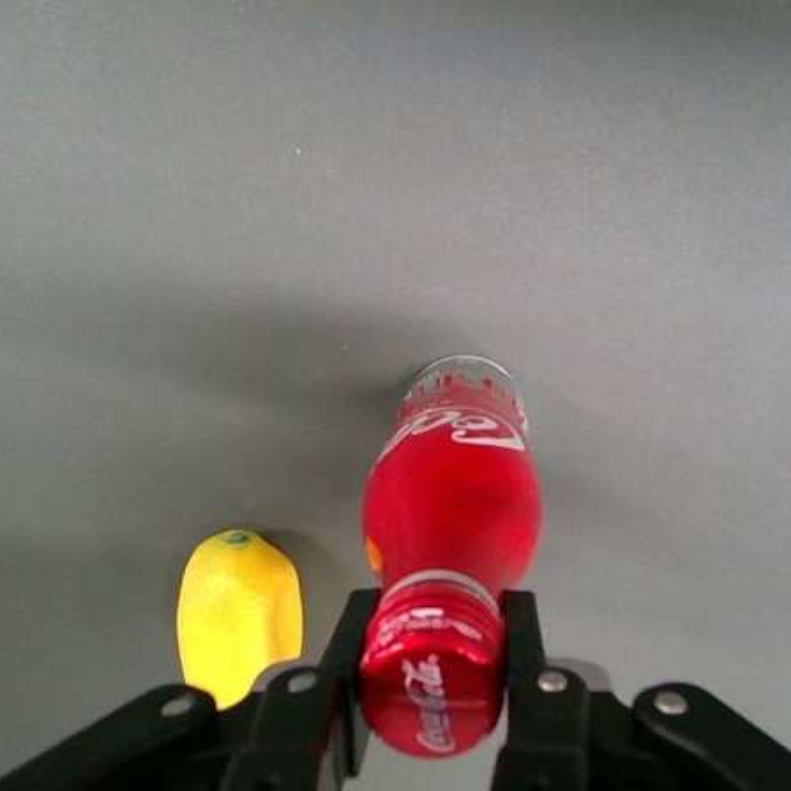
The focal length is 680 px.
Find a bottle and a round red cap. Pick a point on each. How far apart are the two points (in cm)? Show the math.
Bottle: pixel (454, 500), depth ≈ 15.8 cm
Round red cap: pixel (429, 670), depth ≈ 11.3 cm
Offset across the image ≈ 2.2 cm
Depth offset = 15.8 - 11.3 = 4.5 cm
Distance = √(offset across the image² + depth offset²) = √(2.2² + 4.5²) = 5.0 cm
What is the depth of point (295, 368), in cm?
28.3
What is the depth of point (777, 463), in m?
0.30
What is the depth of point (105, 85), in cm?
25.4
